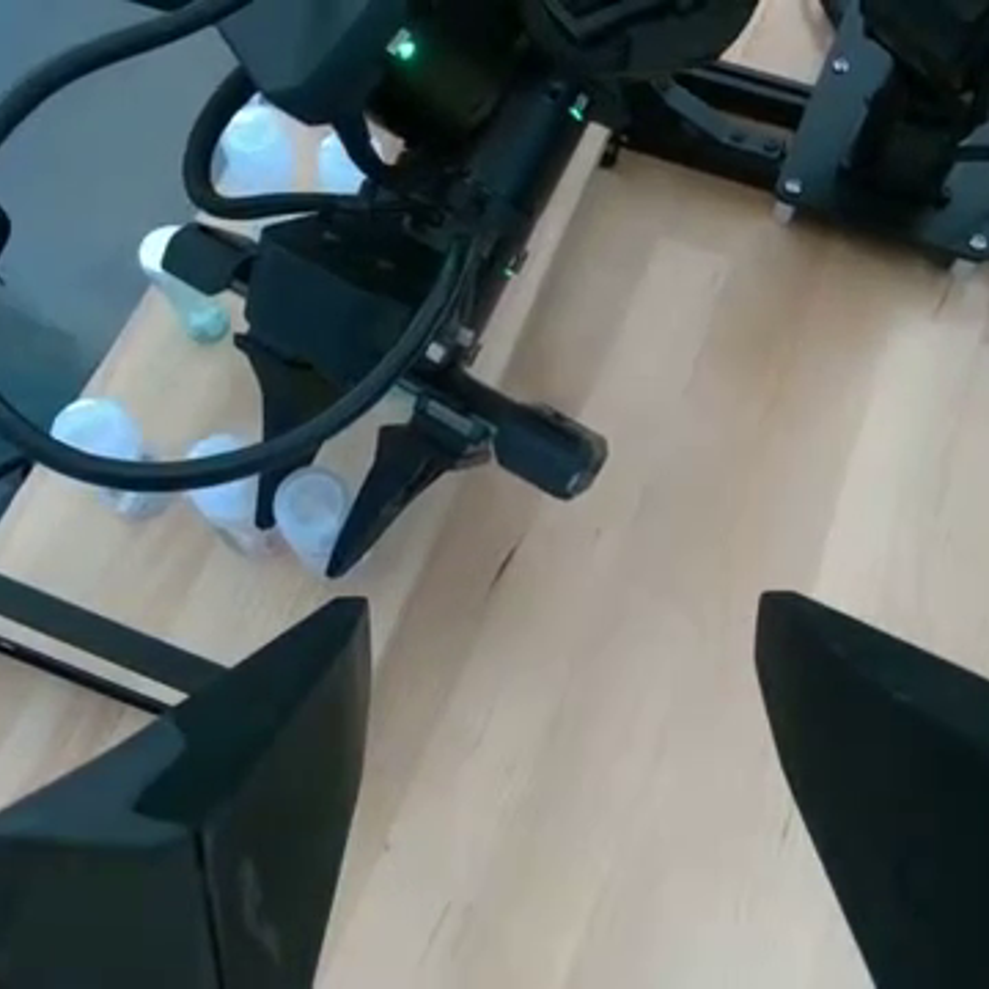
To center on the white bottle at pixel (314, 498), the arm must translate left.
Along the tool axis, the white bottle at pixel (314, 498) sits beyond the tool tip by 236 millimeters.
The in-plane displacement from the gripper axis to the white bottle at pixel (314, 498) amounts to 86 millimeters to the left and 72 millimeters down.
